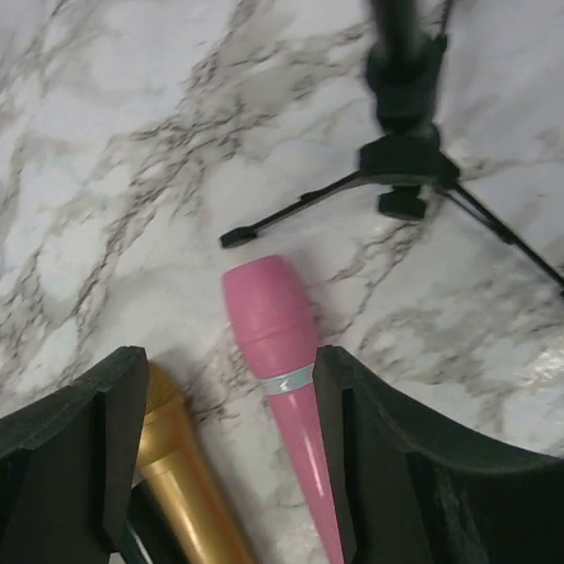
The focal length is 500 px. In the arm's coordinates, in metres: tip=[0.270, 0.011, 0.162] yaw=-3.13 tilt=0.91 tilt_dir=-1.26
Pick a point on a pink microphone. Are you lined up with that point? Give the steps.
Pink microphone: at (266, 301)
Where the gripper would land if lowered vertically: (332, 324)
Offset right in the picture ≈ -0.024 m
Offset up in the picture ≈ 0.014 m
Picture right, in the arm's axes = (cos(yaw), sin(yaw)) = (cos(-3.13), sin(-3.13)) = (-1.000, -0.012)
Picture up, in the arm's axes = (-sin(yaw), cos(yaw)) = (0.012, -1.000)
Move = offset right × picture right + offset up × picture up = -0.024 × (-1.000, -0.012) + 0.014 × (0.012, -1.000) = (0.024, -0.014) m
Goal = tip + move = (0.270, 0.011) + (0.024, -0.014) = (0.294, -0.003) m
Distance to move = √(0.024² + (-0.014)²) = 0.028 m
Lined up (within 0.02 m)? 0.028 ≥ 0.02, so no
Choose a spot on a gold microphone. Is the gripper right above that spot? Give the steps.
Gold microphone: at (173, 469)
Where the gripper would land if lowered vertically: (332, 324)
Offset right in the picture ≈ -0.086 m
Offset up in the picture ≈ -0.082 m
Picture right, in the arm's axes = (cos(yaw), sin(yaw)) = (cos(-3.13), sin(-3.13)) = (-1.000, -0.012)
Picture up, in the arm's axes = (-sin(yaw), cos(yaw)) = (0.012, -1.000)
Move = offset right × picture right + offset up × picture up = -0.086 × (-1.000, -0.012) + (-0.082) × (0.012, -1.000) = (0.085, 0.083) m
Goal = tip + move = (0.270, 0.011) + (0.085, 0.083) = (0.355, 0.094) m
Distance to move = √(0.085² + 0.083²) = 0.119 m
Lined up (within 0.02 m)? 0.119 ≥ 0.02, so no
